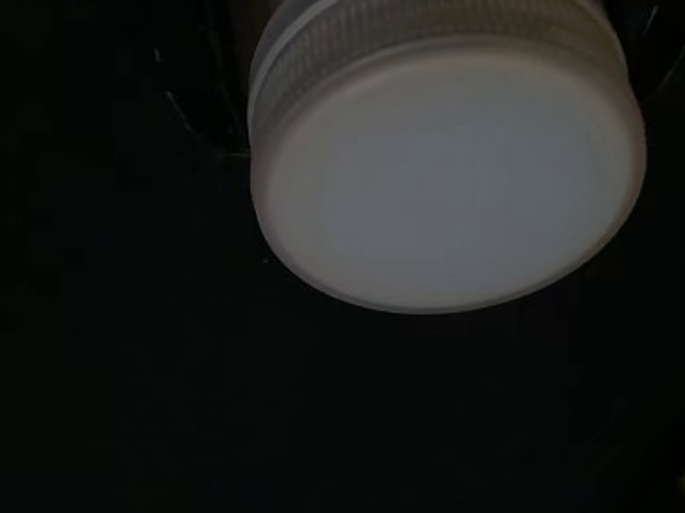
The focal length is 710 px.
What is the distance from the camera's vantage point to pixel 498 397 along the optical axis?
685 mm

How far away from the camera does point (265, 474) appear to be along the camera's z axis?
0.679 m

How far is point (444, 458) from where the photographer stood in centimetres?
68.7

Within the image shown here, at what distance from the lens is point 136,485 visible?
0.677 metres

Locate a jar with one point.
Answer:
(440, 129)

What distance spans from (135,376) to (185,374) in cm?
4.7

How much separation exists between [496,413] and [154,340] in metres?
0.330

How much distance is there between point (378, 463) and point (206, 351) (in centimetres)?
19.5

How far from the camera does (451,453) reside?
68.7 centimetres

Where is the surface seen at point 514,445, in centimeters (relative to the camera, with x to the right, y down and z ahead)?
(16.5, 18.2, 69.0)

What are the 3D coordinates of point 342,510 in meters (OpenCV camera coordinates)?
(0.000, 0.242, 0.687)

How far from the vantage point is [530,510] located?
696 millimetres

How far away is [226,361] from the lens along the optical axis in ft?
2.183

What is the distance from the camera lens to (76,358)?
0.662m

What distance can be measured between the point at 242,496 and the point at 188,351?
14.8cm
